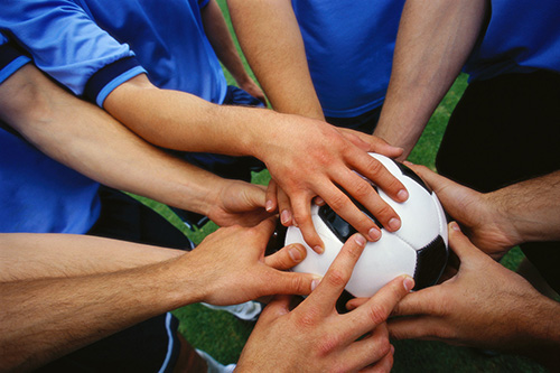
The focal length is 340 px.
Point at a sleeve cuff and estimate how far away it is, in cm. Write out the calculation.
Position in the image: (111, 78)
Edge pixels: (84, 96), (137, 61)
Span in pixels = sqrt((137 - 84)^2 + (96 - 61)^2) = 64 px
Physical span ≈ 10.1 cm
Depth = focal length * physical span / span in pixels = 340 * 10.1 / 64 = 53.7 cm
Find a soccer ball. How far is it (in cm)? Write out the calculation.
Position in the image: (392, 245)
Edge pixels: (294, 268), (446, 224)
Span in pixels = sqrt((446 - 294)^2 + (268 - 224)^2) = 158 px
Physical span ≈ 21.8 cm
Depth = focal length * physical span / span in pixels = 340 * 21.8 / 158 = 46.9 cm
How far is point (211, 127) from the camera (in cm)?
52.8
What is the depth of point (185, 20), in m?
0.651
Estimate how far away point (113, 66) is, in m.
0.536
